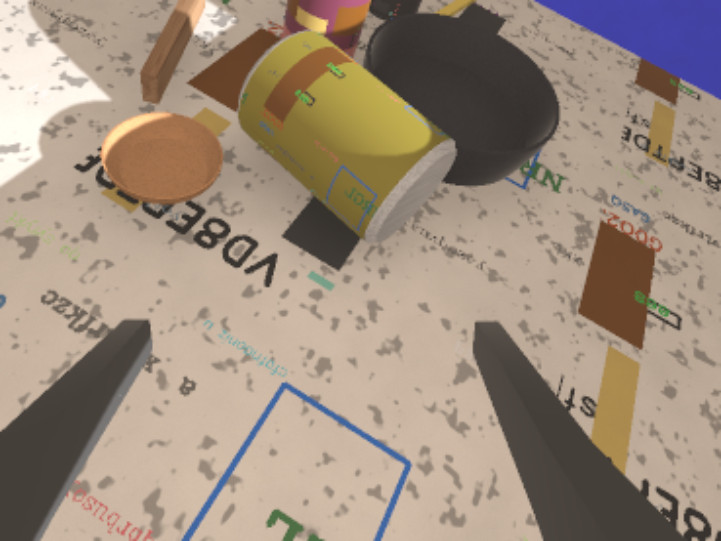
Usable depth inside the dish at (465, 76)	1.4 inches
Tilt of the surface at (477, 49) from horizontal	83 deg
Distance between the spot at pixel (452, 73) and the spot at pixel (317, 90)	7.4 inches
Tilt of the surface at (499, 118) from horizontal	0 deg
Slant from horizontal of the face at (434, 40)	82 deg
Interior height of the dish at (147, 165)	0.5 inches
